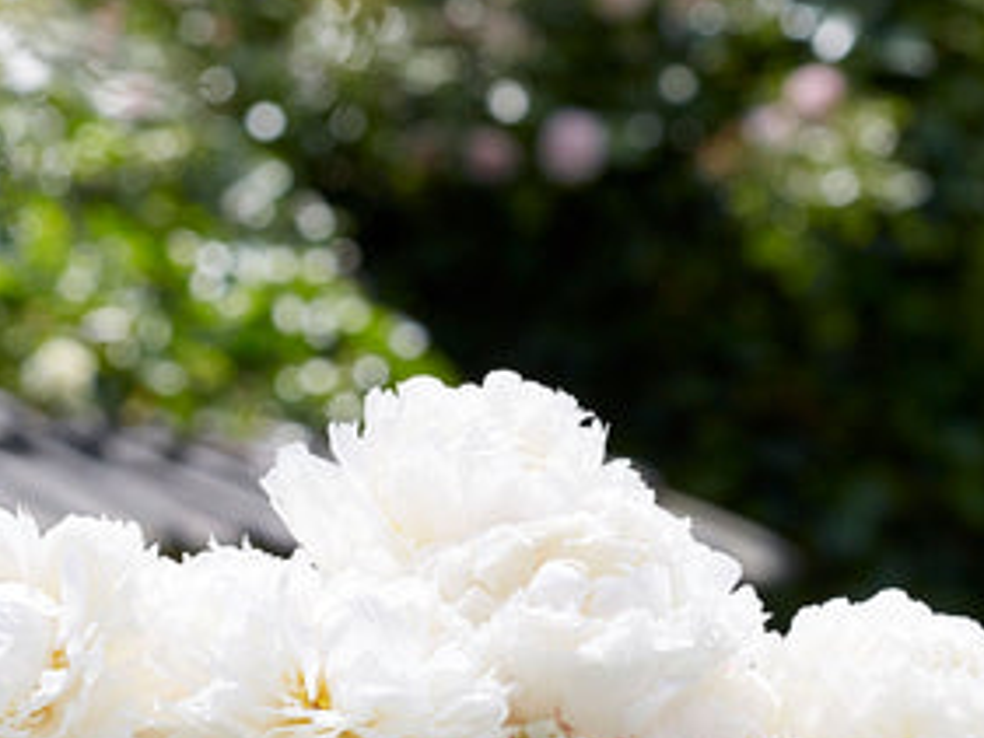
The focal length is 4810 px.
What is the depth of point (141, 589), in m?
1.564
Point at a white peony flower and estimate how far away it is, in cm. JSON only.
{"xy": [537, 557], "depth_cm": 157.5}
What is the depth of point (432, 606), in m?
1.542
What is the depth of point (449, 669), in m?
1.521
